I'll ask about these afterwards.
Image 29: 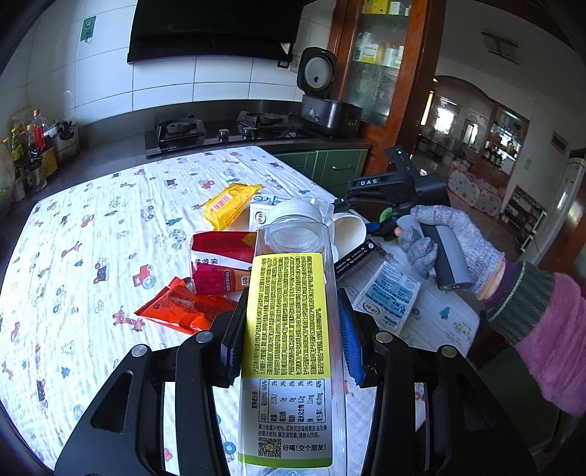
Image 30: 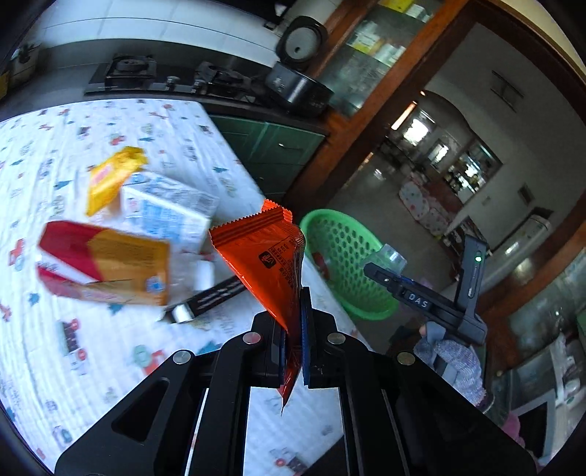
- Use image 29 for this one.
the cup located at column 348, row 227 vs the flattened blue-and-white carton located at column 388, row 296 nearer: The flattened blue-and-white carton
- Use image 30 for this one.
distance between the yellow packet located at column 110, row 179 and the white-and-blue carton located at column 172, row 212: 94 mm
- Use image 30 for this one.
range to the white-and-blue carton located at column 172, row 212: 205 mm
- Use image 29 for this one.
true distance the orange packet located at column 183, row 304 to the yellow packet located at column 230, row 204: 169 mm
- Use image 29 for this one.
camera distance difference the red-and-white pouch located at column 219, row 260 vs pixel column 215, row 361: 153 mm
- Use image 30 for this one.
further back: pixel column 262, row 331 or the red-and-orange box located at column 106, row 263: The red-and-orange box located at column 106, row 263
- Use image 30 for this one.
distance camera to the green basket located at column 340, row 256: 597 mm
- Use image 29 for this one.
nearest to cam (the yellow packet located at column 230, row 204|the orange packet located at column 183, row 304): The orange packet
